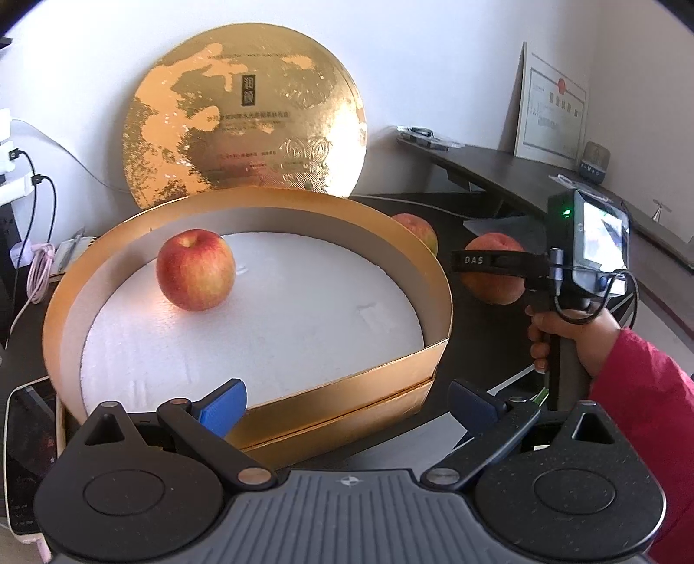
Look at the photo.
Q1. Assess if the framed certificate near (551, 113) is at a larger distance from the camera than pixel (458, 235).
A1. yes

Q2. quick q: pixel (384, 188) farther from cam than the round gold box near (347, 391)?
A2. yes

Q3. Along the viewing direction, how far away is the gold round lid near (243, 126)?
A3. 37.9 centimeters

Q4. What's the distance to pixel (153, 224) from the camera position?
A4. 33.4 centimeters

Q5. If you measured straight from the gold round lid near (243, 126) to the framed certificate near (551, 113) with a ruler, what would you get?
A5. 81.4 centimeters

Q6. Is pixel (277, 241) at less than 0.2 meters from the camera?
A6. no

